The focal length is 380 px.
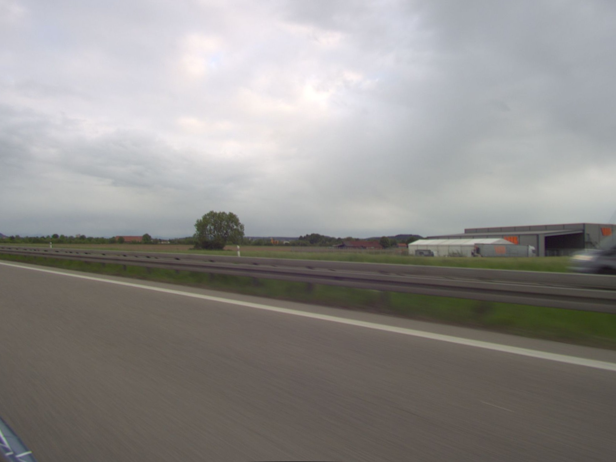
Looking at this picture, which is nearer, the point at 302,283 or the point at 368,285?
the point at 368,285

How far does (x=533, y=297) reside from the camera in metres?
6.08

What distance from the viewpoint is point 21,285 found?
11694 mm

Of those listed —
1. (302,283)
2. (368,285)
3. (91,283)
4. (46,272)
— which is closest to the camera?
(368,285)

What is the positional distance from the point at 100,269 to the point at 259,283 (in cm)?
942

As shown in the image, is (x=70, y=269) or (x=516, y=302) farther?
(x=70, y=269)

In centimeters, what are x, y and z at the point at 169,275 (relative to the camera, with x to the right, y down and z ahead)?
(-502, 155, 1372)

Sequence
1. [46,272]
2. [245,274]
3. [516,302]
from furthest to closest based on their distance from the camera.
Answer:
[46,272] > [245,274] > [516,302]

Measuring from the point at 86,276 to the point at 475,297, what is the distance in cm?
1441

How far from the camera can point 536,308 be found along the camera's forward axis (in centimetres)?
642

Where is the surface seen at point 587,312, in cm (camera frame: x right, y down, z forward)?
(438, 124, 617)

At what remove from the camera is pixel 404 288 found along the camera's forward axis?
7409 mm

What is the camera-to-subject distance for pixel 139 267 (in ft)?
46.3

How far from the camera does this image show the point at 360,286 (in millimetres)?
8043

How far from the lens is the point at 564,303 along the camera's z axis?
5806 millimetres

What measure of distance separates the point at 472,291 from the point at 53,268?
19631 mm

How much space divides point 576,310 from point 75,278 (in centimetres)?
1512

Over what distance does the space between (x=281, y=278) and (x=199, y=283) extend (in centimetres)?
371

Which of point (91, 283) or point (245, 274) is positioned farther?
point (91, 283)

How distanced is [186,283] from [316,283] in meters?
4.95

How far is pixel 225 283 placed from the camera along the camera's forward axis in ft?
36.7

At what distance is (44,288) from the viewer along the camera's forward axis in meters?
11.1

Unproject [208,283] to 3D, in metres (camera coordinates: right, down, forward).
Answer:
(-3.02, 1.56, 11.54)
